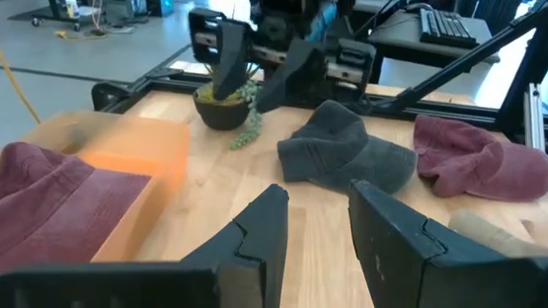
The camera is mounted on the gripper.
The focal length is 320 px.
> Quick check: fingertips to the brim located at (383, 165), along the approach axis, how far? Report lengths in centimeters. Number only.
30.5
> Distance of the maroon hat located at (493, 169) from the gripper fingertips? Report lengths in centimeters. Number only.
44.0
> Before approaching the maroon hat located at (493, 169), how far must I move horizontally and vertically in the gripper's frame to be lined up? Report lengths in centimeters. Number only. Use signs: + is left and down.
(-28.0, 14.4)
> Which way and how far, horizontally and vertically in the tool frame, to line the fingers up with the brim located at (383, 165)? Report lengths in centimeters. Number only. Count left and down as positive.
(-12.4, 13.7)
